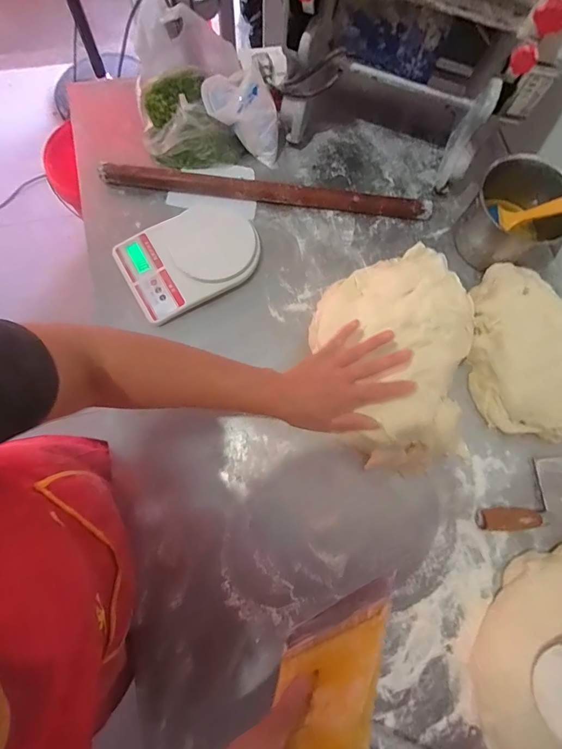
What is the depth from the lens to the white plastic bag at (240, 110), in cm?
64.2
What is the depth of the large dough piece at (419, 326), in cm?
54.1
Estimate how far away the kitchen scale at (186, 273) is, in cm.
62.6
